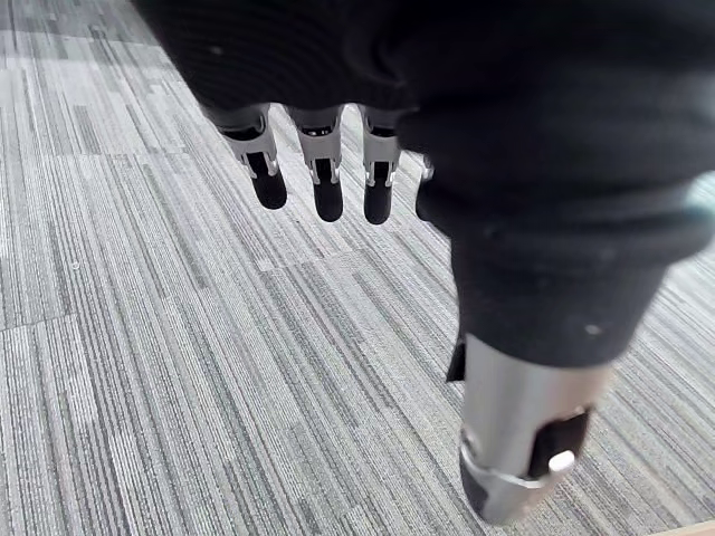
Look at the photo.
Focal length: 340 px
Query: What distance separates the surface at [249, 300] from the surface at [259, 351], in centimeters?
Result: Around 11.2 centimeters
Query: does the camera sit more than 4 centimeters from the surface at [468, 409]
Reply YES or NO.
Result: YES
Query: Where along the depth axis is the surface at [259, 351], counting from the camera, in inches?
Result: Around 23.3 inches
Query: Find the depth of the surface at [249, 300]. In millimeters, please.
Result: Around 654 millimeters
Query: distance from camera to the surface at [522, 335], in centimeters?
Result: Around 4.9 centimeters
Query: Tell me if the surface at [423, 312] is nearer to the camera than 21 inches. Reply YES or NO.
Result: NO
